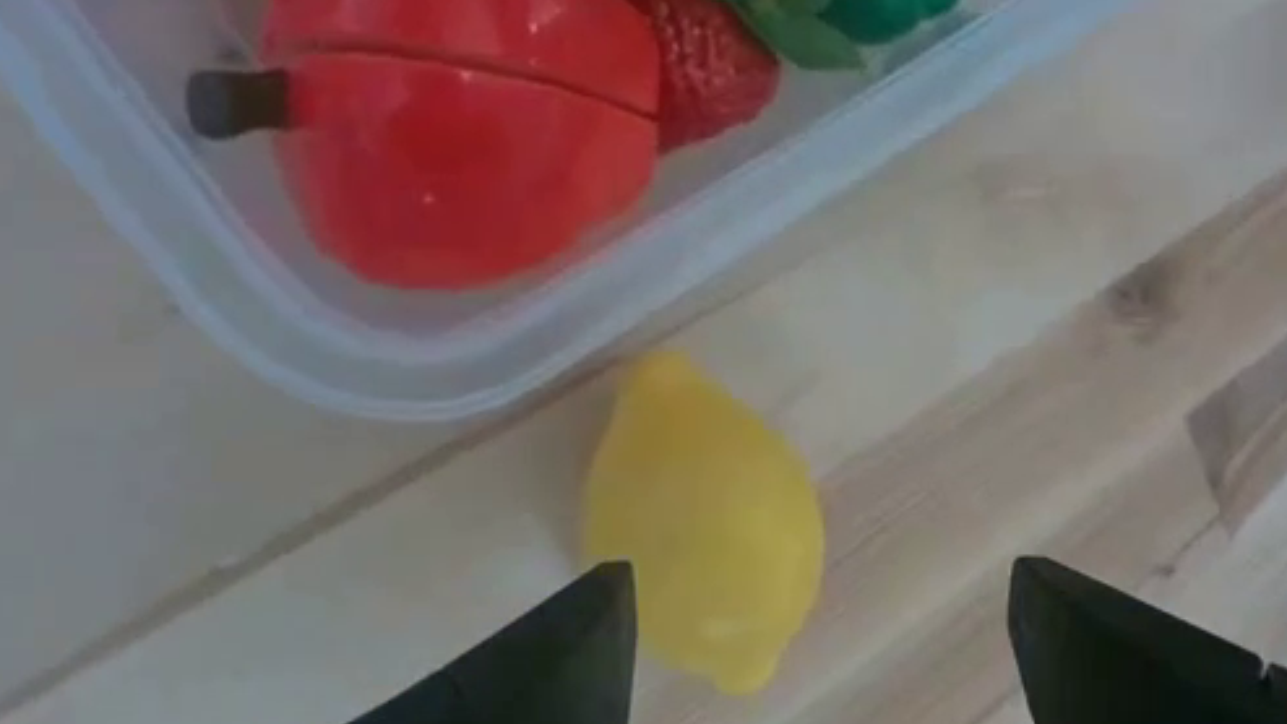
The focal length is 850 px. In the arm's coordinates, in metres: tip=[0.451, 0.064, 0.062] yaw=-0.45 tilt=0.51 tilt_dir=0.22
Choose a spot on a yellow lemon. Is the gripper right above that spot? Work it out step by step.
Yellow lemon: pixel (704, 514)
Going straight down, the gripper lands at: (729, 549)
Offset right in the picture ~ -0.004 m
Offset up in the picture ~ 0.006 m
Picture right, in the arm's axes = (cos(yaw), sin(yaw)) = (cos(-0.45), sin(-0.45)) = (0.900, -0.435)
Picture up, in the arm's axes = (-sin(yaw), cos(yaw)) = (0.435, 0.900)
Move = offset right * picture right + offset up * picture up = -0.004 * (0.900, -0.435) + 0.006 * (0.435, 0.900) = (-0.001, 0.007) m
New position = tip + move = (0.451, 0.064) + (-0.001, 0.007) = (0.450, 0.071) m
Length of the move = sqrt((-0.001)**2 + 0.007**2) = 0.007 m
Lined up (within 0.02 m)? 0.007 < 0.02, so yes
